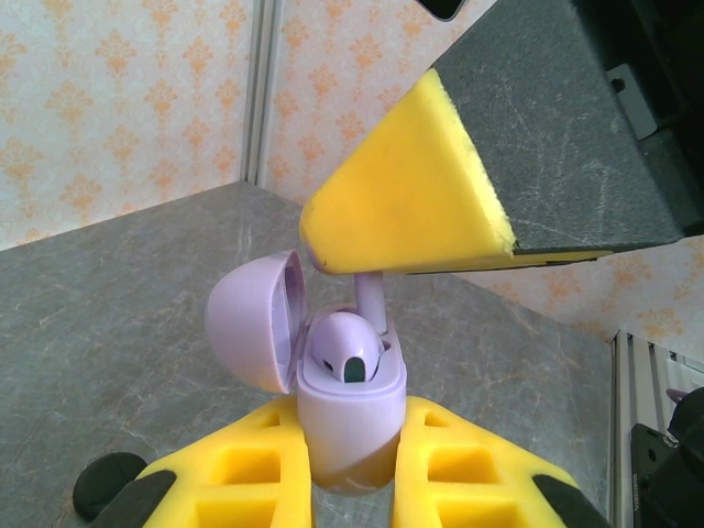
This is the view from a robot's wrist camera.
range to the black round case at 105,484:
30.0 centimetres
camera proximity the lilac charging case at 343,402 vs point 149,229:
the lilac charging case at 343,402
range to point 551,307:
70.2 centimetres
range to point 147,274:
54.3 centimetres
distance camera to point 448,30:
63.3 centimetres
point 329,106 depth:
77.3 centimetres
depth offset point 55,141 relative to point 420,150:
48.0 centimetres
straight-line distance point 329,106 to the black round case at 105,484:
66.0 centimetres
